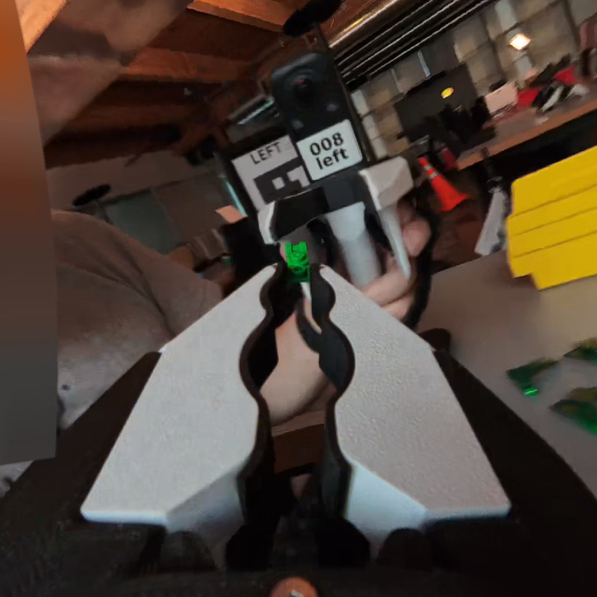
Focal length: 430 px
The 3D distance between the surface at (78,313) and the surface at (569,330) comes to 17 inches.
From the viewpoint of this photo, the surface at (262,591) is 2 inches away.
The distance from the surface at (277,546) to the surface at (304,286) is 7 inches.
The surface at (78,313) has a depth from the camera of 13 inches.
The real-world distance between the surface at (262,591) and the surface at (491,109) is approximately 186 inches.
The distance between the lens and the surface at (277,546) is 12 inches.
Between the surface at (446,459) and the surface at (491,109), the lens is nearest to the surface at (446,459).
